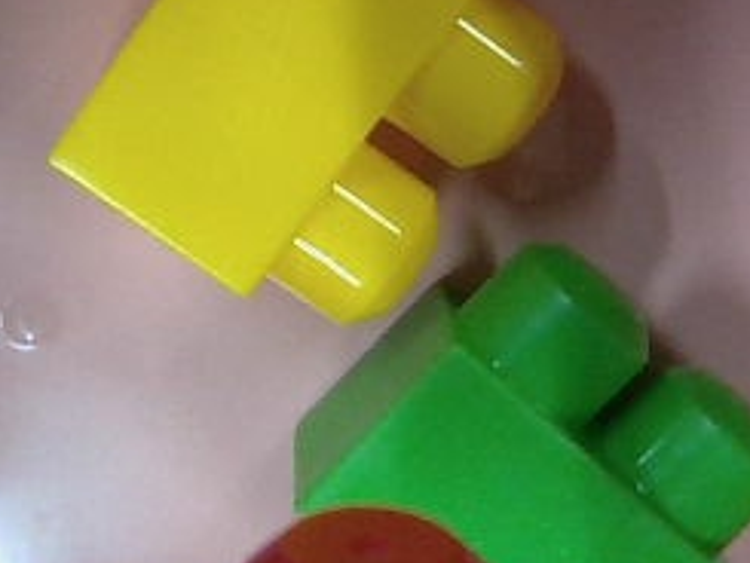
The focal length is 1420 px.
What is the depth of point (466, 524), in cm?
22.2
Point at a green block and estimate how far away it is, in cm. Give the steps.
Position in the image: (619, 509)
Endpoints: (374, 346), (721, 546)
Span in pixels = sqrt((721 - 374)^2 + (546 - 346)^2) = 401 px
Physical span ≈ 6.3 cm
Distance from the camera = focal length * physical span / span in pixels = 1420 * 6.3 / 401 = 22.3 cm
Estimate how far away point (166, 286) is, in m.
0.253
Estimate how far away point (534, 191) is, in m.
0.245
